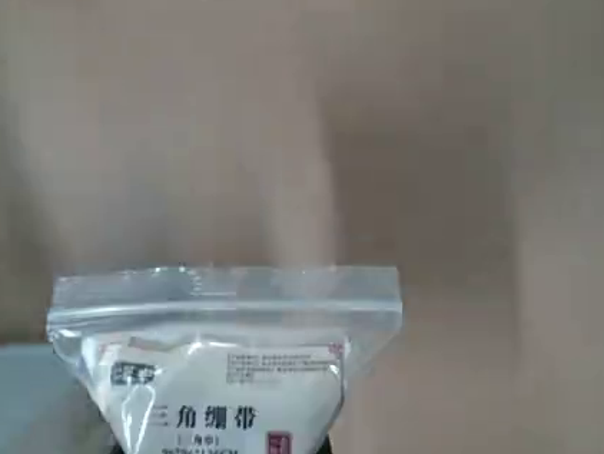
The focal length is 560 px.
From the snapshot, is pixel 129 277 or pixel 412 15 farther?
pixel 412 15

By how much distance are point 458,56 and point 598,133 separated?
5.9 centimetres

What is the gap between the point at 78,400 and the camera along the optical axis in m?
0.21

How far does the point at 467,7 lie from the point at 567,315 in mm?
127

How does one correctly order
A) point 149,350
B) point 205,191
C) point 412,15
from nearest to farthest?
point 149,350, point 412,15, point 205,191

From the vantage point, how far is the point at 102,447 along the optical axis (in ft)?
0.61

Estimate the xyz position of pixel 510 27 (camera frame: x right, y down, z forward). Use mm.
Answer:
(76, -73, 212)

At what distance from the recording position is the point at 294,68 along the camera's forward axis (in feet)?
0.73

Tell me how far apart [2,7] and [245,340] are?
0.654 feet

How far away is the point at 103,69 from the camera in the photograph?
0.23 m

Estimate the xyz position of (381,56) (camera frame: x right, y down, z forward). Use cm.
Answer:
(3.0, -6.6, 21.9)

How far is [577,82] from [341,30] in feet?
0.29

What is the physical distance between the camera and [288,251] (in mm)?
239

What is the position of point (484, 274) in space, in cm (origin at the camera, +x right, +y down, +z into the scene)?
(7.4, 1.9, 23.0)

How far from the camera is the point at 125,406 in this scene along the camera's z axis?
0.391ft

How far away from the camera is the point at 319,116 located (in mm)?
226

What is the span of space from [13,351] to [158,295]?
17.5 centimetres

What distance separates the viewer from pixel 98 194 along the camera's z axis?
9.58 inches

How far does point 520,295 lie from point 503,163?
2.13 inches

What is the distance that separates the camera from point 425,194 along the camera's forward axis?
227 mm

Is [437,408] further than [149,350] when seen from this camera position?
Yes

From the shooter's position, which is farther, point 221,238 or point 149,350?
point 221,238

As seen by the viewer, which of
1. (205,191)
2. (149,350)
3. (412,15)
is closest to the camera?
(149,350)
